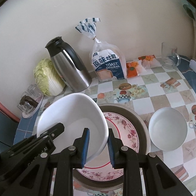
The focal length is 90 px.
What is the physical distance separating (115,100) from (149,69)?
0.238 m

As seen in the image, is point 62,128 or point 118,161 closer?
point 118,161

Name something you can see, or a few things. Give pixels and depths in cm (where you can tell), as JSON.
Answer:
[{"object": "grey metal pan", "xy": [143, 128], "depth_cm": 18.6}, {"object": "smaller white bowl", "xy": [168, 128], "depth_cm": 18.8}, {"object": "glass mug", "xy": [169, 56]}, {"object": "large white bowl", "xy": [74, 117], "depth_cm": 16.8}, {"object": "floral plate", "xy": [119, 132], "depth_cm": 22.3}]

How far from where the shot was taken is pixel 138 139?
6.97 inches

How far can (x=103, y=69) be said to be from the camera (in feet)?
1.196

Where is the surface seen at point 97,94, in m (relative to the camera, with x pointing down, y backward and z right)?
(-0.017, -0.390, -0.004)

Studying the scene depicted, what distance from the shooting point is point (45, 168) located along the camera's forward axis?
0.047 metres

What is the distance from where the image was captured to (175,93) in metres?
0.257

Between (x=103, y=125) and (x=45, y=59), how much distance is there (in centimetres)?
43.7

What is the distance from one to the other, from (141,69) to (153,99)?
0.480ft

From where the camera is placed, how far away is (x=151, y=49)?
1.306ft

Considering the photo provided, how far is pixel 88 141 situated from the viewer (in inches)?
3.90

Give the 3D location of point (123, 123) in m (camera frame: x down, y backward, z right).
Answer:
(0.064, -0.225, 0.065)

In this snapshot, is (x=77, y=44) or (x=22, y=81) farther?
(x=22, y=81)

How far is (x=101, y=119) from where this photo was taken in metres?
0.112

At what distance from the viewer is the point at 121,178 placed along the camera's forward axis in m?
0.133

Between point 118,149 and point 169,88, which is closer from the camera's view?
point 118,149

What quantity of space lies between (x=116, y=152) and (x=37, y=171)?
0.237ft
